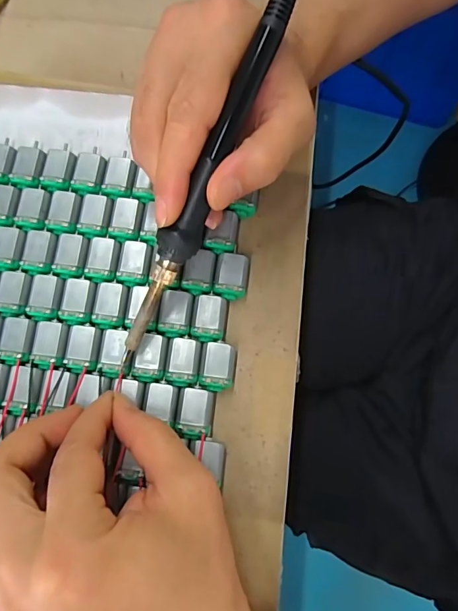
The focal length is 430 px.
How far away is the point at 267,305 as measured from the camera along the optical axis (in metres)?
0.267

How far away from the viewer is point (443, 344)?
35.2cm

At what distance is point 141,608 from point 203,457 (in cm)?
8.6

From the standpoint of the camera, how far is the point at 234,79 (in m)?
0.195

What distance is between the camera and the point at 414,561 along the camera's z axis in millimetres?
357

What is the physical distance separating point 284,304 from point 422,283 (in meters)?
0.157

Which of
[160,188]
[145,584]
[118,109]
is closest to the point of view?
[145,584]

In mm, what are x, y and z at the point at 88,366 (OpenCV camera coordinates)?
(-80, 35, 239)

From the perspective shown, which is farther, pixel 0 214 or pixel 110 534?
pixel 0 214

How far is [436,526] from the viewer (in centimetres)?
33.9

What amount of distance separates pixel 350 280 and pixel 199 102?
0.748 feet

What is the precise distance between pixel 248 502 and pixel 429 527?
18.3 cm

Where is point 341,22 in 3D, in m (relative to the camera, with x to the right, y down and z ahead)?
(0.064, -0.163, 0.251)

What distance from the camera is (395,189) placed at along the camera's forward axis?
1.111 metres

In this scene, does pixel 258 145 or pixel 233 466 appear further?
pixel 233 466

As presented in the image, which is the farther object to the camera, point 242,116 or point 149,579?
point 242,116

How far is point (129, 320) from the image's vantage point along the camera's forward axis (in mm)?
246

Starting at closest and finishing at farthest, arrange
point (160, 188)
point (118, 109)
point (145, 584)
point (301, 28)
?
point (145, 584) → point (160, 188) → point (301, 28) → point (118, 109)

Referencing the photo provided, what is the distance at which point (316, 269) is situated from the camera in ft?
1.238

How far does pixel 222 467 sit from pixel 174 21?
0.224 meters

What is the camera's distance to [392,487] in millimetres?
351

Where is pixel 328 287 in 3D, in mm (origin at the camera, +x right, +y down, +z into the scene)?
(85, -15, 379)

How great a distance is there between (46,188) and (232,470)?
0.203 meters
